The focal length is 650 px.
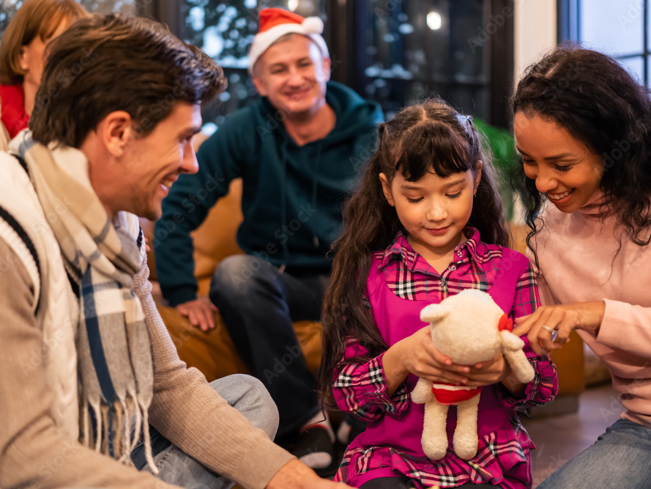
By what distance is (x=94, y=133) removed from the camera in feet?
3.03

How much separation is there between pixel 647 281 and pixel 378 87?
2.49m

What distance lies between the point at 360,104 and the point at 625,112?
1.26 meters

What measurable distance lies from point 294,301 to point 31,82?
3.31 feet

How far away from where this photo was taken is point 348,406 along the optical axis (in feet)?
3.92

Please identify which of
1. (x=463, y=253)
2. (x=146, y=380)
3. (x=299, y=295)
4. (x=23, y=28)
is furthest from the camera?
(x=299, y=295)

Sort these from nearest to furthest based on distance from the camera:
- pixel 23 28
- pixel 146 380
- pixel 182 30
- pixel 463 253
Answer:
pixel 146 380, pixel 463 253, pixel 23 28, pixel 182 30

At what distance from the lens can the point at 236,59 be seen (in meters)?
3.15

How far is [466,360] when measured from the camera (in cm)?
101

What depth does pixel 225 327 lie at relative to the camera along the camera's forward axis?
2049 mm

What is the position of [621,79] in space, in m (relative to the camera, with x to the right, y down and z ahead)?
(0.58, -0.32, 1.27)

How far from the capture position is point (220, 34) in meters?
3.10

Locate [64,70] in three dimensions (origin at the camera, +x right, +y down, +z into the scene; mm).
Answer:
(-359, -240, 905)

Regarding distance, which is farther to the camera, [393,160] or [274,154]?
[274,154]

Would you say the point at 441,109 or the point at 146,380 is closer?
the point at 146,380

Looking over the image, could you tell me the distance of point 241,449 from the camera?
1072mm

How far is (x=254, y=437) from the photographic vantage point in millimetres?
1079

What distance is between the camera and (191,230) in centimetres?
227

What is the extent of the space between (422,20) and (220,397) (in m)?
3.06

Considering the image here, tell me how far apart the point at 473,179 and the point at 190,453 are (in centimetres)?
72

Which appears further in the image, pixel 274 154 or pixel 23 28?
pixel 274 154

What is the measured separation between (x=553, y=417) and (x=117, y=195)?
2.00 meters

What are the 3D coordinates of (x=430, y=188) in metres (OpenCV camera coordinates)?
(0.19, -0.10, 1.18)
